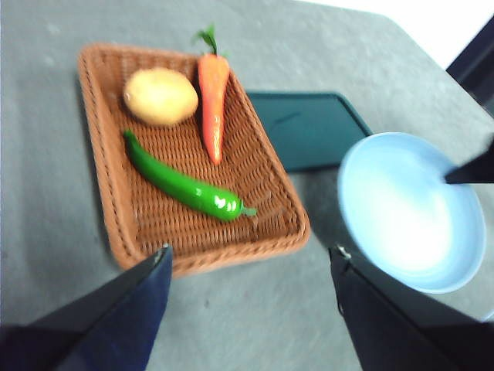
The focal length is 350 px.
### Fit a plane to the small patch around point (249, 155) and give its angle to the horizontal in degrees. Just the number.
65

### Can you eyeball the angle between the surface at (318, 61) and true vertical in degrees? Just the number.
90

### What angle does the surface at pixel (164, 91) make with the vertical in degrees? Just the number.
60

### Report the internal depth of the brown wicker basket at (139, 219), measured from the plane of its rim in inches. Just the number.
2.0

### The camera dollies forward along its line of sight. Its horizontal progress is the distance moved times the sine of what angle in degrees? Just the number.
43

